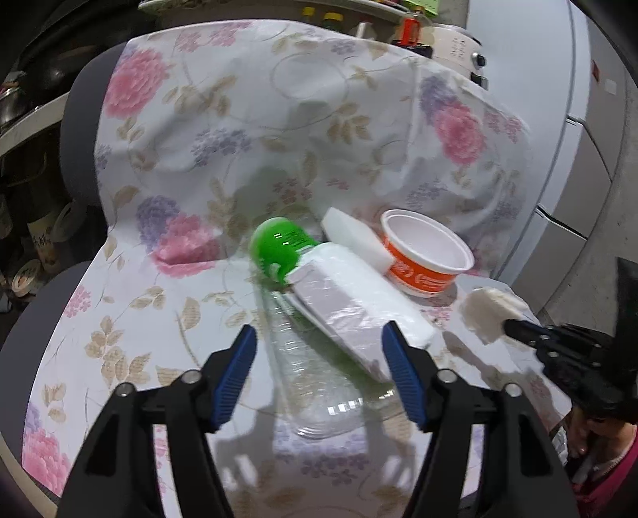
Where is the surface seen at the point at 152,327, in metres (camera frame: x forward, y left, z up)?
(0.218, 0.180, -0.064)

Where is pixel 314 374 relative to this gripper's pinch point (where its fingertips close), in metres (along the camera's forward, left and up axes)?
(0.076, 0.003, -0.060)

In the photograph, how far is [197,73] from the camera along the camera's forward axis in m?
0.206

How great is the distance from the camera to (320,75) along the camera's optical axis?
23.5cm

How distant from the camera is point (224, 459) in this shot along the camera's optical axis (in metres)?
0.130

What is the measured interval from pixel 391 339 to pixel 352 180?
0.269m

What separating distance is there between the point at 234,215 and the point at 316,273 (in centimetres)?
16.1

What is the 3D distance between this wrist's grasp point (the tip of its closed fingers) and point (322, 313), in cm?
5.6

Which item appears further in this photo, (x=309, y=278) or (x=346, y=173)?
(x=346, y=173)

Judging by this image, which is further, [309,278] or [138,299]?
[138,299]

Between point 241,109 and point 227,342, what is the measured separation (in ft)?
0.852

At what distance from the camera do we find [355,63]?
0.787 feet

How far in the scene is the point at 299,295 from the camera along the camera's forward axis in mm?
200

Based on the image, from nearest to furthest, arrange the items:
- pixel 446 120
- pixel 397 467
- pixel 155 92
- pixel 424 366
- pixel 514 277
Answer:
pixel 424 366, pixel 397 467, pixel 155 92, pixel 446 120, pixel 514 277

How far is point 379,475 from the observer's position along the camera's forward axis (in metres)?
0.137

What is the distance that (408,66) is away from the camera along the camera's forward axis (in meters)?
0.257

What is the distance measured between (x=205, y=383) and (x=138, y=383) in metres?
0.171

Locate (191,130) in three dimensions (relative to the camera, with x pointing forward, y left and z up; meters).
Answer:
(0.237, 0.155, 0.169)

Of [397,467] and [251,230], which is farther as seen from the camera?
[251,230]

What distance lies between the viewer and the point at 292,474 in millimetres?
130

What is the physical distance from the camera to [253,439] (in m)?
0.148

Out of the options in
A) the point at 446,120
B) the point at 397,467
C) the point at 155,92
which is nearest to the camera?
the point at 397,467

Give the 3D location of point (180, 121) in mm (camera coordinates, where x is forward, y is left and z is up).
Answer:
(228, 171, 182)

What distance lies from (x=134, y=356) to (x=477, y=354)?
0.395m

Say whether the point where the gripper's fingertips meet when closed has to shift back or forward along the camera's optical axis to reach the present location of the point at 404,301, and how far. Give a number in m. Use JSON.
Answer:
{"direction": "forward", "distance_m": 0.058}

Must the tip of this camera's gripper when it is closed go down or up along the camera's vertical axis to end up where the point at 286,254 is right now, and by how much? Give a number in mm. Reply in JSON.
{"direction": "up", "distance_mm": 49}

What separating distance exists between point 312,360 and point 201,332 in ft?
0.379
